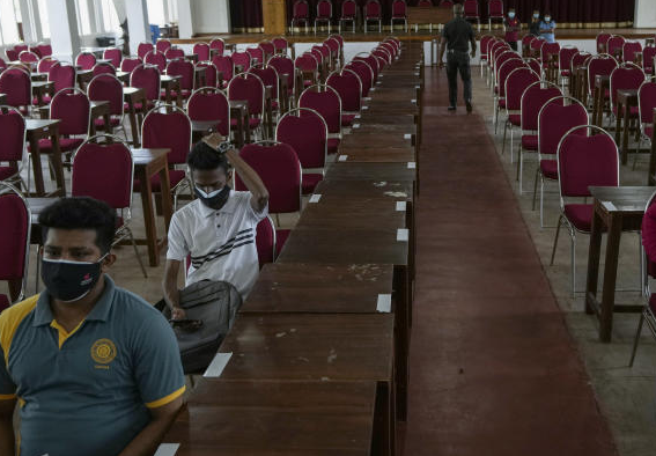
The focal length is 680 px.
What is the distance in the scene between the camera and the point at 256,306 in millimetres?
2623

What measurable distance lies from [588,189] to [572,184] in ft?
0.38

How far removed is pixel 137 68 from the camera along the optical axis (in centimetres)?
991

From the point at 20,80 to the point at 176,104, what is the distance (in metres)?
2.12

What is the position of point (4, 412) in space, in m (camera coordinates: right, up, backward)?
(-0.97, -0.55, -2.22)

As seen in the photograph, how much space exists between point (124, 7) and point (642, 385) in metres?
17.9

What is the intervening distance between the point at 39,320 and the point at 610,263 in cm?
289

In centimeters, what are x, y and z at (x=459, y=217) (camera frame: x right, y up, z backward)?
(118, 10, -603)

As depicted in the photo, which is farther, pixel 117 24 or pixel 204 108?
pixel 117 24

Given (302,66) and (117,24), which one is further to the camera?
(117,24)

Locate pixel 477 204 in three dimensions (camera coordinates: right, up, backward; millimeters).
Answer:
(1419, 226, -6366)

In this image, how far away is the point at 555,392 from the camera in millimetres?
3362

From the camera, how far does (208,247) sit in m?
3.36

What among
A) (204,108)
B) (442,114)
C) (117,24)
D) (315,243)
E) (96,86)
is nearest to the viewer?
(315,243)

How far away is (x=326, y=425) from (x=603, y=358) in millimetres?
2316

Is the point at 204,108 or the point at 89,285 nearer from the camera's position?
the point at 89,285

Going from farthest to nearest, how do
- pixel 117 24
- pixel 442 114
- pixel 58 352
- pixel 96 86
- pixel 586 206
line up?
pixel 117 24, pixel 442 114, pixel 96 86, pixel 586 206, pixel 58 352

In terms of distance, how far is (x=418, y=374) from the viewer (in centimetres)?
363

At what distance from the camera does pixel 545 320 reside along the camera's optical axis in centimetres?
409

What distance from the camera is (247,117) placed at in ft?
26.1

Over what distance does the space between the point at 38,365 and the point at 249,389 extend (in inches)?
24.1

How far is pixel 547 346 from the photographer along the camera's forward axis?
3.80 m

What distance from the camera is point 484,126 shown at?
9.78 m
